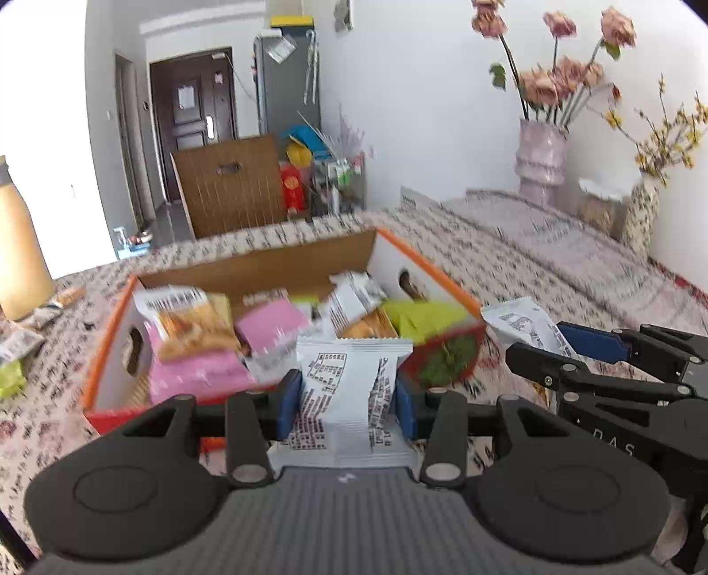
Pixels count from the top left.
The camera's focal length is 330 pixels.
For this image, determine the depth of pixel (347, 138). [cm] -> ~221.1 cm
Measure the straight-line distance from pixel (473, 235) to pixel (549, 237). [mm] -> ~166 mm
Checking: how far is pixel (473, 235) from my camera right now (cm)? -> ~59.0 cm
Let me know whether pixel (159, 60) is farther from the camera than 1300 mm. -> Yes
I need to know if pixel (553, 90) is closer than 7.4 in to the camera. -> No
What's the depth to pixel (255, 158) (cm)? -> ~111.2 cm
